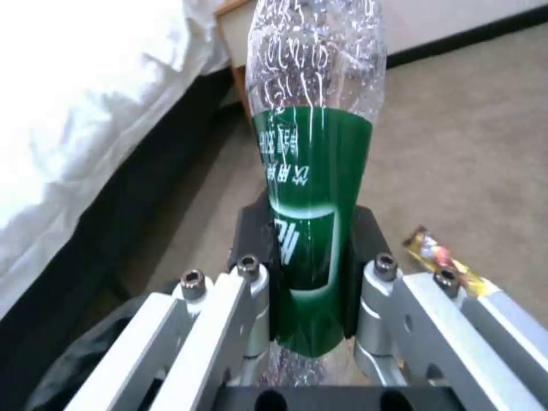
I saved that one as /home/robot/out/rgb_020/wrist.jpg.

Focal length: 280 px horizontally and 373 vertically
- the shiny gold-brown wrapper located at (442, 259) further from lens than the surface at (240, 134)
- No.
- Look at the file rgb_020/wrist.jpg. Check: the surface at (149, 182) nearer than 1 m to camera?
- Yes.
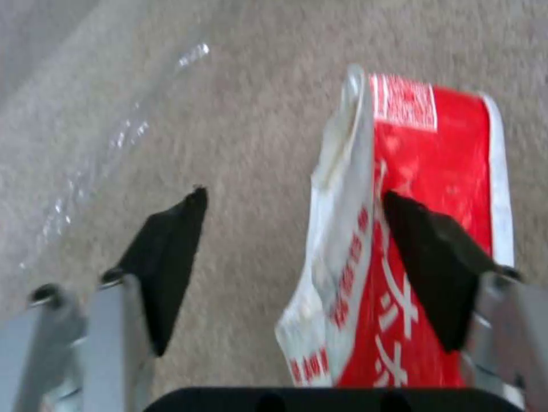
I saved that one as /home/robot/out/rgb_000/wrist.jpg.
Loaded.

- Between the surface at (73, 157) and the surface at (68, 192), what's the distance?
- 0.031 m.
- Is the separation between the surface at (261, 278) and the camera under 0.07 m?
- No.
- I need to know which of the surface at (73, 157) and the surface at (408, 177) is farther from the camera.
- The surface at (73, 157).
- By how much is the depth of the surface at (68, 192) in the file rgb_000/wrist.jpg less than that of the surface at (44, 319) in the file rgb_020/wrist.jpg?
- 0.305 m.
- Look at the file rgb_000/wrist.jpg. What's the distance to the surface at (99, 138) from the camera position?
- 0.267 m.
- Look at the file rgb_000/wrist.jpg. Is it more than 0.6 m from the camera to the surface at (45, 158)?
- No.
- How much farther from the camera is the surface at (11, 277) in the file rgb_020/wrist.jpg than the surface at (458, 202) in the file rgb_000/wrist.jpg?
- 0.358 m.
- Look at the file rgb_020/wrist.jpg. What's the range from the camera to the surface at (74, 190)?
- 0.587 m.
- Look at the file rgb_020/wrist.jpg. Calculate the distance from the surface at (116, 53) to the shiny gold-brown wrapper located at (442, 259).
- 0.870 m.
